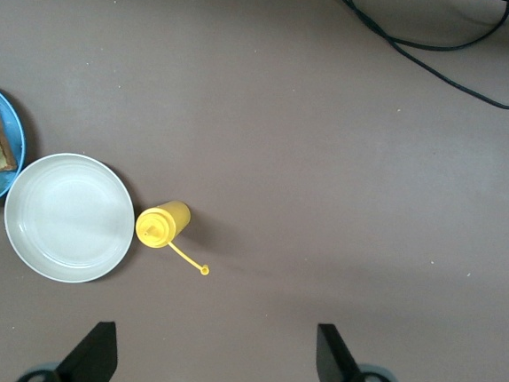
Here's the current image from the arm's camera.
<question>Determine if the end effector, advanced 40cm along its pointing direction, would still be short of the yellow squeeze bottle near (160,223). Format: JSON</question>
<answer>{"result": false}</answer>
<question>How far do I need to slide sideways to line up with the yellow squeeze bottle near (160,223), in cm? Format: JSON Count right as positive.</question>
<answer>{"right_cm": -8.1}</answer>
